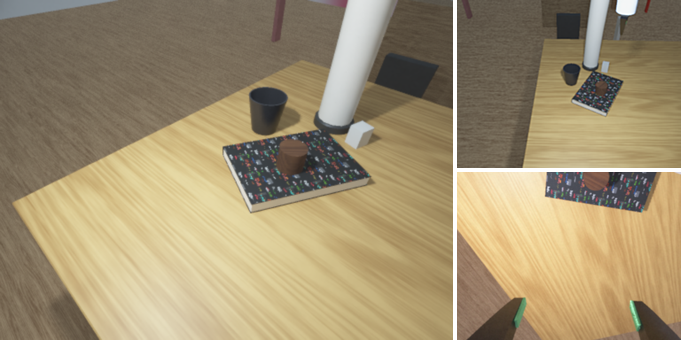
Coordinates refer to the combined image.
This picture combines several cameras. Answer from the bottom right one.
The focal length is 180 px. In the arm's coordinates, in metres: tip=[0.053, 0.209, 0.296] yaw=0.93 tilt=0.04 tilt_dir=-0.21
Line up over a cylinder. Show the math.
Cylinder: pixel (595, 176)
Where the gripper would land: (578, 192)
Error right in the picture: about 0.033 m
Error up in the picture: about 0.042 m
Picture right, in the arm's axes = (cos(yaw), sin(yaw)) = (cos(0.93), sin(0.93)) = (0.598, 0.802)
Picture up, in the arm's axes = (-sin(yaw), cos(yaw)) = (-0.802, 0.598)
Move = error right * picture right + error up * picture up = 0.033 * (0.598, 0.802) + 0.042 * (-0.802, 0.598) = (-0.014, 0.052) m
Goal = tip + move = (0.053, 0.209) + (-0.014, 0.052) = (0.039, 0.261) m
Length of the move = sqrt((-0.014)^2 + 0.052^2) = 0.054 m
Lined up before moving (within 0.02 m)? 0.054 >= 0.02, so no
